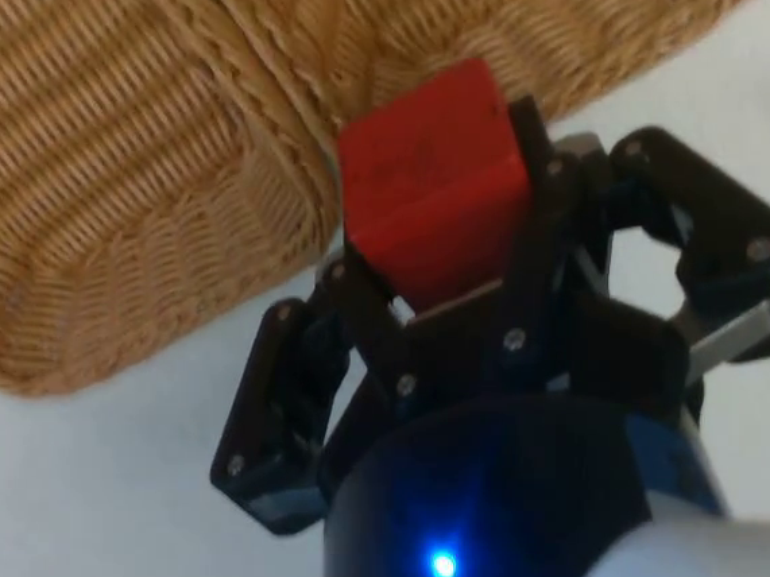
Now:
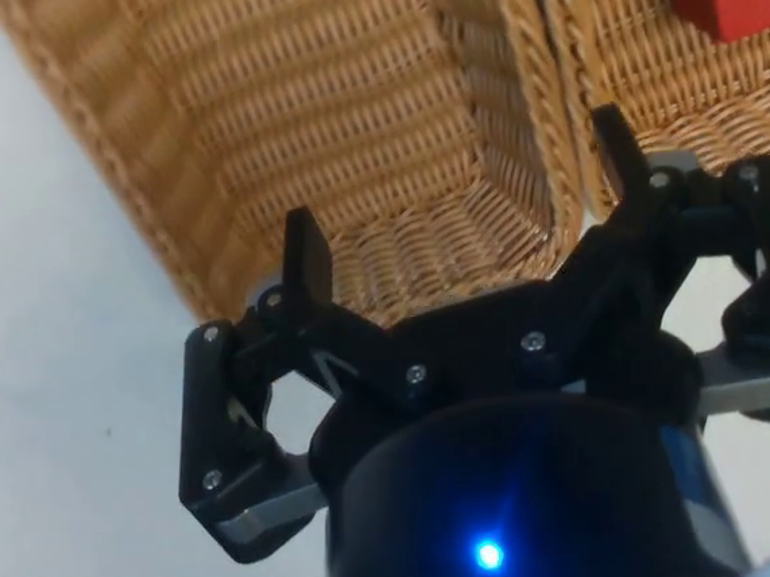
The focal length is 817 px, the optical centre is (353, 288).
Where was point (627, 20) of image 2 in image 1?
out of view
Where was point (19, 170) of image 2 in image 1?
out of view
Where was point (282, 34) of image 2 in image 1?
out of view
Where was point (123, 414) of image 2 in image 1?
out of view
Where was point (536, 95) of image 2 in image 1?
[207, 49]
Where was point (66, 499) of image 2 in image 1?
out of view
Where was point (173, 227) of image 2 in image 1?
out of view
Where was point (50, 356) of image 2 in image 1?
out of view
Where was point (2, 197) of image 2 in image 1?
out of view
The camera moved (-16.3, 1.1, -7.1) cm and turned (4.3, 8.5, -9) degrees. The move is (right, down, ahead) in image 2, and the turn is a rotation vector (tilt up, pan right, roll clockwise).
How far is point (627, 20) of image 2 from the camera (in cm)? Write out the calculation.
Same point in image 1: out of view, so can't triangulate
Estimated depth ~ 39.9 cm
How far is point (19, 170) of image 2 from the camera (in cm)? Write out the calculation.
Same point in image 1: out of view, so can't triangulate
Estimated depth ~ 42.2 cm
